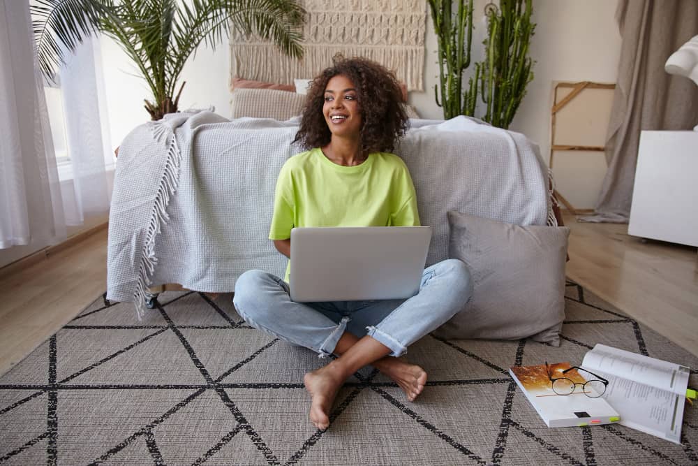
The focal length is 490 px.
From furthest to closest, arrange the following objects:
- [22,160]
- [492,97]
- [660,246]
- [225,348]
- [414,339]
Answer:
[492,97]
[660,246]
[22,160]
[225,348]
[414,339]

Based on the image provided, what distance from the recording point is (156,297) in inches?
69.2

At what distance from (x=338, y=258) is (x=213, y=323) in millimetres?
723

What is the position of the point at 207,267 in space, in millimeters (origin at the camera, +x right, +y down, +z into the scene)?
(-450, 109, 1560)

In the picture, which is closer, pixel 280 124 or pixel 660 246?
pixel 280 124

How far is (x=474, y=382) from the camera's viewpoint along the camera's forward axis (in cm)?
127

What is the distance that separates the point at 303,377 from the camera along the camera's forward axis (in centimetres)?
125

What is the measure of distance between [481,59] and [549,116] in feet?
2.24

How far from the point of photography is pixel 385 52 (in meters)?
3.54

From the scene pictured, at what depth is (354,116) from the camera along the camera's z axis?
1.34m

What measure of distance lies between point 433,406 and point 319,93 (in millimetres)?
895

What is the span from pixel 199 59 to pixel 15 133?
6.29ft

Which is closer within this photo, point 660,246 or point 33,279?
point 33,279

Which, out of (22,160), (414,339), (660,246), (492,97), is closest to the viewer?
(414,339)

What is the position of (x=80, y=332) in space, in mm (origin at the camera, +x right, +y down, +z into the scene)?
(-837, 309, 1527)

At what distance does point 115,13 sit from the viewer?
7.32ft

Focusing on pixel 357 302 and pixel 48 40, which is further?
pixel 48 40

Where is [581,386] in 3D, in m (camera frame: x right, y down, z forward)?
(0.57, 0.38, 1.20)

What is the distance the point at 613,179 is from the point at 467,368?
2850 millimetres

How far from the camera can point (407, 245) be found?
43.7 inches

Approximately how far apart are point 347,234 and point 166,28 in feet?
6.49

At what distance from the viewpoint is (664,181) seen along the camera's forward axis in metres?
2.71

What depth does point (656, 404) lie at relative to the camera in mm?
1143
